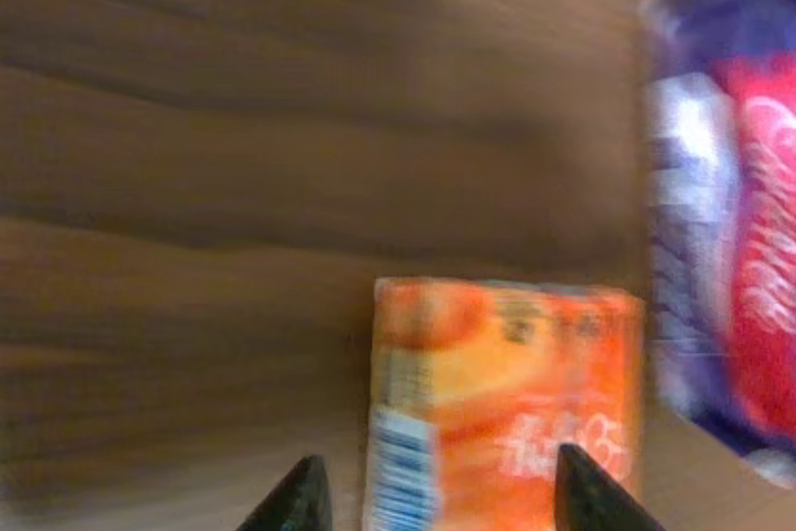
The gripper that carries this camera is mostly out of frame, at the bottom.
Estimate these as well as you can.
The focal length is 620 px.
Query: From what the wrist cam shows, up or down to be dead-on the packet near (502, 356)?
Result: up
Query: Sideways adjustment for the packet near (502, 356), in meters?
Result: 0.013 metres to the right
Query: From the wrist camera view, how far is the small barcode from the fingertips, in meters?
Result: 0.015 metres
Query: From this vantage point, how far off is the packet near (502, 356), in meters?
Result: 0.109 metres
